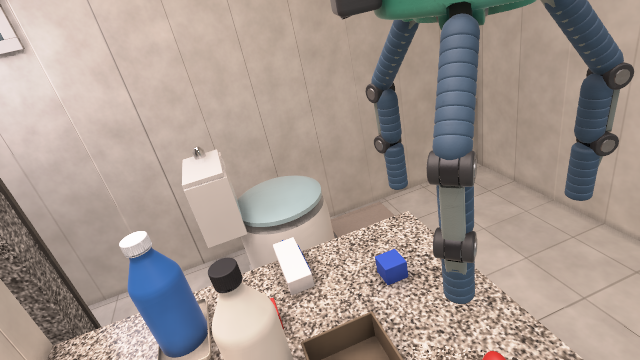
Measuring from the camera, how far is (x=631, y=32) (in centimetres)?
150.9

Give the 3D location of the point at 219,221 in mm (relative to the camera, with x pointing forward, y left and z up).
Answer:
(1487, 411, -170)

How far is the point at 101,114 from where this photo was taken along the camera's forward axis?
71.53 inches

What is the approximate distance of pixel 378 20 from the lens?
2.09m

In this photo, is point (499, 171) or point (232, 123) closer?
point (232, 123)

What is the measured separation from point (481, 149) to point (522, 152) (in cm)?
37.9

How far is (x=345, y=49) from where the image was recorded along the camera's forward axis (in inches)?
82.22

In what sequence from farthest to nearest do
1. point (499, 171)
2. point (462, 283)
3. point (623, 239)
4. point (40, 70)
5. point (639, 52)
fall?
point (499, 171), point (623, 239), point (40, 70), point (639, 52), point (462, 283)

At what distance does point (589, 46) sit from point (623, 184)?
2.03 m

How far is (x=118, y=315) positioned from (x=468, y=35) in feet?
7.83

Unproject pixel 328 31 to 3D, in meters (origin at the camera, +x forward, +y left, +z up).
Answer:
(2.020, -0.047, 0.824)

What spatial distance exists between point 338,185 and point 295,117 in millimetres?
556

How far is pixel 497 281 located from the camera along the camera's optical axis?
5.640 feet

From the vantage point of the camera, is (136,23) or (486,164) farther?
(486,164)

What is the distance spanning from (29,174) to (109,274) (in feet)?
2.30

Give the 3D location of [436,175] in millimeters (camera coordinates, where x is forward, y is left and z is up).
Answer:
(150, -48, 2)

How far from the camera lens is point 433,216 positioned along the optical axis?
7.439 ft

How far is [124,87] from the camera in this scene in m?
1.80

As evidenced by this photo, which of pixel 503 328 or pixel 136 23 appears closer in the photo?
pixel 503 328

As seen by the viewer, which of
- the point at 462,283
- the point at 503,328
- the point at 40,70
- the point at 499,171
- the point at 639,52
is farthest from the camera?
the point at 499,171

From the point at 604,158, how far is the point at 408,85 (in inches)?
43.34

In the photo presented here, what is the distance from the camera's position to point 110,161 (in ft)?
6.27

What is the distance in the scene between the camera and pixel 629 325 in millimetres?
1403
